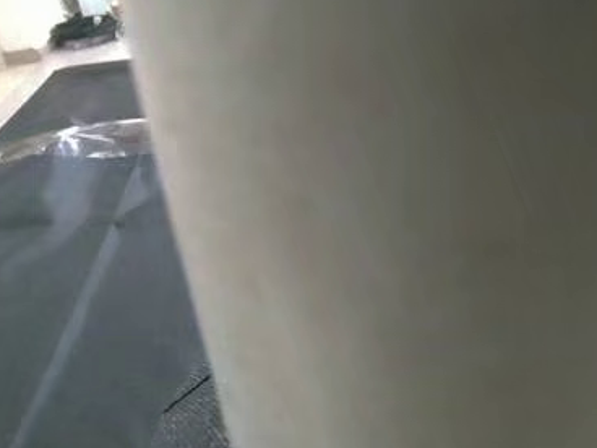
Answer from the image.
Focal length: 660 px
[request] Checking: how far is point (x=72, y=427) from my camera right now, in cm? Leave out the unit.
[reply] 32.7
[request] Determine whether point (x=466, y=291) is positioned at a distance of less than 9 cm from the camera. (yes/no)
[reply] yes
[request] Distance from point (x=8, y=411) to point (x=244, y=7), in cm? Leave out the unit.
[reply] 34.3
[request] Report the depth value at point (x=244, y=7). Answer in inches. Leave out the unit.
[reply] 1.9
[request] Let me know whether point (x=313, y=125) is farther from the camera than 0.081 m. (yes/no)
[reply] no
